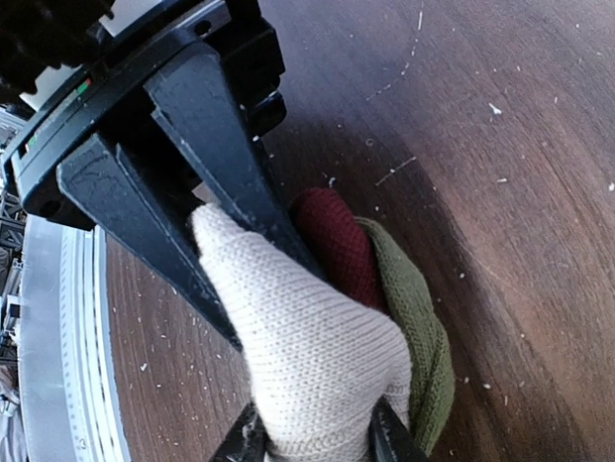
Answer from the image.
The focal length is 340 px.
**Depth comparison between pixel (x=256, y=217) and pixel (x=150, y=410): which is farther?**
pixel (x=150, y=410)

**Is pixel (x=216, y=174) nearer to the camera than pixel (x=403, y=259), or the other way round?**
pixel (x=216, y=174)

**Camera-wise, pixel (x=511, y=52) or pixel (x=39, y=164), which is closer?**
pixel (x=39, y=164)

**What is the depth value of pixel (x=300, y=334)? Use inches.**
2.7

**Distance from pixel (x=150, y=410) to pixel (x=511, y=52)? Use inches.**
10.4

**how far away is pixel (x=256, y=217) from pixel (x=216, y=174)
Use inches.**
0.5

